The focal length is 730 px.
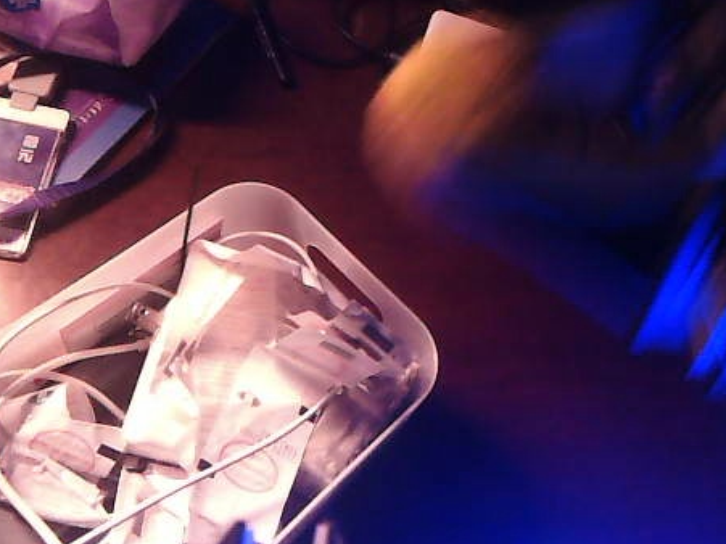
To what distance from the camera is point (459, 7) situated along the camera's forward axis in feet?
1.958

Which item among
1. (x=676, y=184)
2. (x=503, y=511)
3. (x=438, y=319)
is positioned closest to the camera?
(x=676, y=184)

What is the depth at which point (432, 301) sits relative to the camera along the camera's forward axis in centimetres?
47.0

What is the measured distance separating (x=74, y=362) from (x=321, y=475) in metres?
0.133

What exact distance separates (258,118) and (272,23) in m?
0.095

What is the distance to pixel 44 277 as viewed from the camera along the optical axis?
42.6cm

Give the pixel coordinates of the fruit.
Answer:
(448, 119)

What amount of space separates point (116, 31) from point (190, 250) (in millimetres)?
175

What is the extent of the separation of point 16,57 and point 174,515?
32.7cm

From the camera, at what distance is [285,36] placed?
0.555m

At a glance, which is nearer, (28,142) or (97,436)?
(97,436)

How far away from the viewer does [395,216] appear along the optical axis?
1.627 ft

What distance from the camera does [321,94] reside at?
1.754 feet

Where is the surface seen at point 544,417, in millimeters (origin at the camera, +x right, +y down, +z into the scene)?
(110, 88, 447)

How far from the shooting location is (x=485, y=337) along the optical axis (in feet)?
1.528

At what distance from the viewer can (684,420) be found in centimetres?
46.5

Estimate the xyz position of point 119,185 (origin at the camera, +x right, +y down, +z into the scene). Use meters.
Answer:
(-0.155, -0.055, 0.464)

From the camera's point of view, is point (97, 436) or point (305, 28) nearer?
point (97, 436)

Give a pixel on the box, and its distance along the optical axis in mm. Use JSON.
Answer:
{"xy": [390, 317], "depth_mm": 370}
